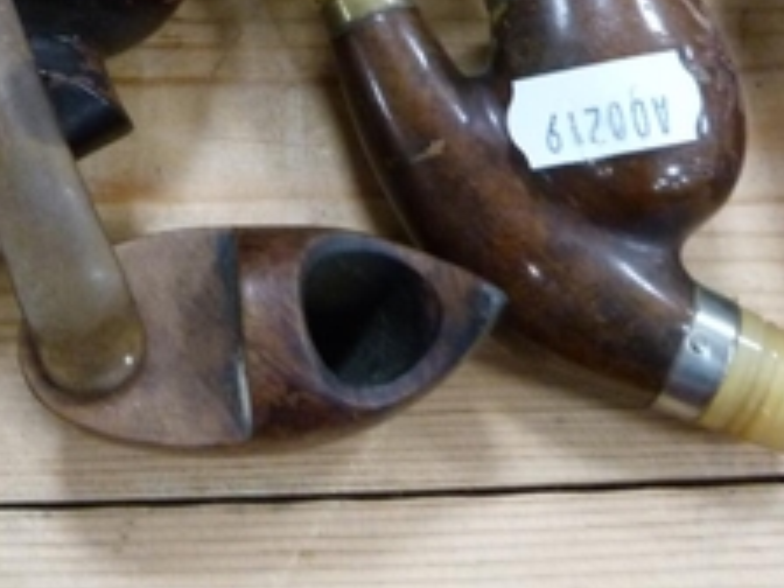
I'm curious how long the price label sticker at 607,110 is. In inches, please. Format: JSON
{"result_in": 1.0}
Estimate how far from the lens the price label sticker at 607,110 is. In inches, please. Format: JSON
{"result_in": 11.0}
